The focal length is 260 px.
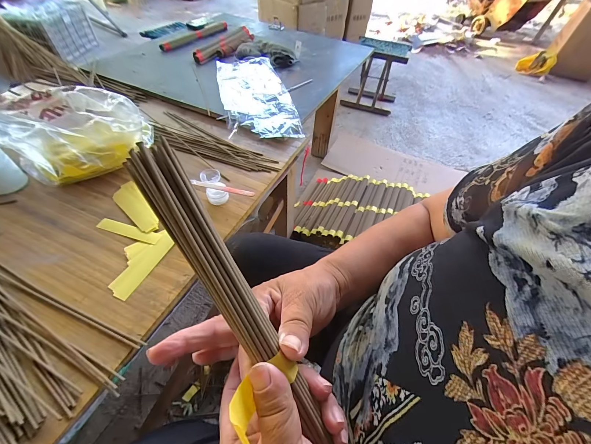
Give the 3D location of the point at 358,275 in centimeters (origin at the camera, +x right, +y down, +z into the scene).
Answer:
(6.4, 5.4, 26.3)

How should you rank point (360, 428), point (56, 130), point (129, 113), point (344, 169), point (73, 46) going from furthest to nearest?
1. point (73, 46)
2. point (344, 169)
3. point (129, 113)
4. point (56, 130)
5. point (360, 428)

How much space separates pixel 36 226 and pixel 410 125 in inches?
60.91

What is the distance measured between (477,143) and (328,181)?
89.9 cm

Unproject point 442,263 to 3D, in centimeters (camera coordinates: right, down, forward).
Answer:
(10.9, 3.1, 19.2)

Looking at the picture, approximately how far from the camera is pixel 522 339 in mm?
120

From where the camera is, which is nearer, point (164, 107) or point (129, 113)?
point (129, 113)

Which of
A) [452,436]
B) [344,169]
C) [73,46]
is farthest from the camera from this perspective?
[73,46]

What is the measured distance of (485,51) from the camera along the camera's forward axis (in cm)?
212.8

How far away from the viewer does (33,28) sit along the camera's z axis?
164.5cm

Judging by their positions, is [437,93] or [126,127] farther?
[437,93]

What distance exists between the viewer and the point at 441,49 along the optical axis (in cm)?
208.7

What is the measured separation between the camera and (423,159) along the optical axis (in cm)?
124.5

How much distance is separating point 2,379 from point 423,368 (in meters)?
0.41

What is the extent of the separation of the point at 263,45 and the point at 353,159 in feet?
1.92

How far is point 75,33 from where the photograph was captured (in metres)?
1.88

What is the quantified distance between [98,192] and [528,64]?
272.7cm

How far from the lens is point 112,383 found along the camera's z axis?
286mm

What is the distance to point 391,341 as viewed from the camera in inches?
7.35

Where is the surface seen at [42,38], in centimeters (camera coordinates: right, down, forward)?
(-165.0, -119.4, 169.2)

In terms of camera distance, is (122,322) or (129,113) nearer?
(122,322)

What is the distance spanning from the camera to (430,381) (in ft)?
0.48

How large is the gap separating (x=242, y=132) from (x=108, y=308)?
425mm
